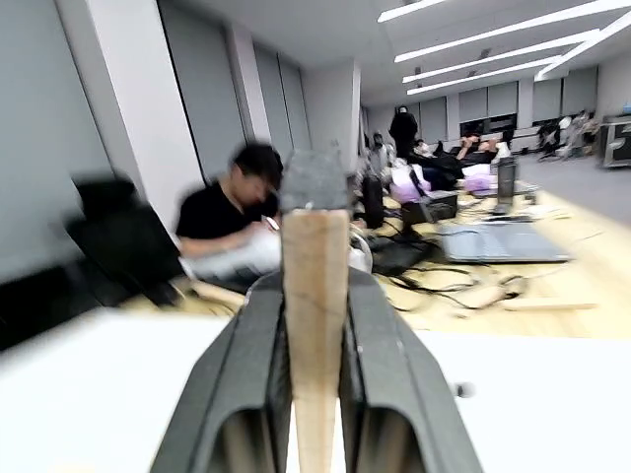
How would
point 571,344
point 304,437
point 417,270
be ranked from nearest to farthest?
point 304,437, point 571,344, point 417,270

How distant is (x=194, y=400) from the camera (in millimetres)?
57

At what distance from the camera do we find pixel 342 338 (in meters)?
0.070

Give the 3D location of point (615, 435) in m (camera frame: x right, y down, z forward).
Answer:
(0.281, 0.170, 0.271)

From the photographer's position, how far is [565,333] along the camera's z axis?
425mm

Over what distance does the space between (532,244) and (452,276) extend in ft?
0.832

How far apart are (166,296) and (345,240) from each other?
0.776m

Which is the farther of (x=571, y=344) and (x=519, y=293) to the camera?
(x=519, y=293)

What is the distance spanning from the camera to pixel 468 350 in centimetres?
41.1

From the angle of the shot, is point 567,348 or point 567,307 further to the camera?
point 567,307

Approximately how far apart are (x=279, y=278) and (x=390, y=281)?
0.618 m

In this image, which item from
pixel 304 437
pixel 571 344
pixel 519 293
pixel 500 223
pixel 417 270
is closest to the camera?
pixel 304 437

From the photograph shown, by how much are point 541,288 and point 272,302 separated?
64.2 centimetres

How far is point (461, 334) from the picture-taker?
44.3cm

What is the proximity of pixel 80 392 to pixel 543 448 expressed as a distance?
0.586m

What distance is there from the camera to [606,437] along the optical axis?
27.1cm

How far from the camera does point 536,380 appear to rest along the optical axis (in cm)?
34.7

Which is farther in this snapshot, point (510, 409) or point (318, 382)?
point (510, 409)

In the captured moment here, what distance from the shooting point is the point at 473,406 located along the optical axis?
32.6 cm

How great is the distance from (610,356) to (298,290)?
1.598ft

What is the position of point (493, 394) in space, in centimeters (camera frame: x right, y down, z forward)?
(20.0, 15.8, 33.7)

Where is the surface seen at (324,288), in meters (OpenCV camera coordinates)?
(0.002, 0.007, 0.064)

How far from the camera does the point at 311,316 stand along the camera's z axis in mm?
67
